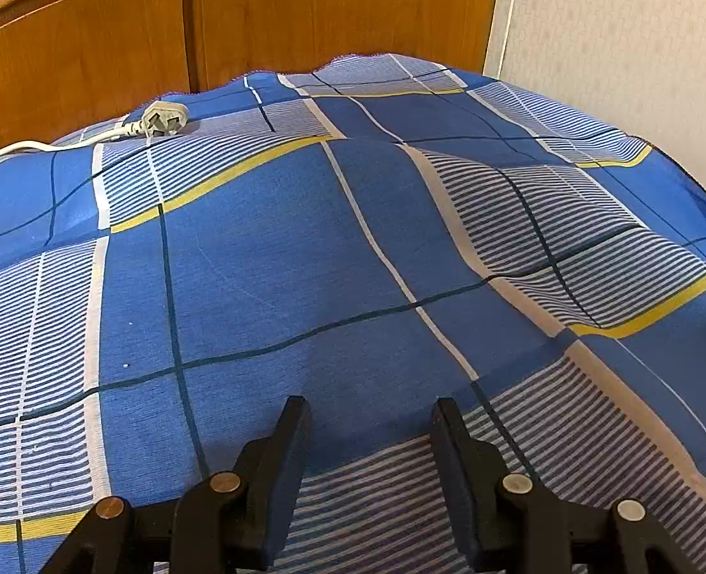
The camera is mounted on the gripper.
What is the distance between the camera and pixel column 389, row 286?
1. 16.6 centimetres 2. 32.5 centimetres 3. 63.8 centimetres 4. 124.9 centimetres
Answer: 1.
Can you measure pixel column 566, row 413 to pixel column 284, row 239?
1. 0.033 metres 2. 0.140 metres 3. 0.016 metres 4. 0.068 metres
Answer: 2.
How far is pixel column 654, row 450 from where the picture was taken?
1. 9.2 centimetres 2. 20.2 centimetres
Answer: 1.
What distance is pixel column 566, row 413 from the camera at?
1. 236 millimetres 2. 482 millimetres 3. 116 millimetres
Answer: 3.
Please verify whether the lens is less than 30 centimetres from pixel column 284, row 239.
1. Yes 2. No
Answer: 1.
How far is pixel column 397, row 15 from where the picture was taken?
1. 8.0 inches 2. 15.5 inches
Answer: 2.
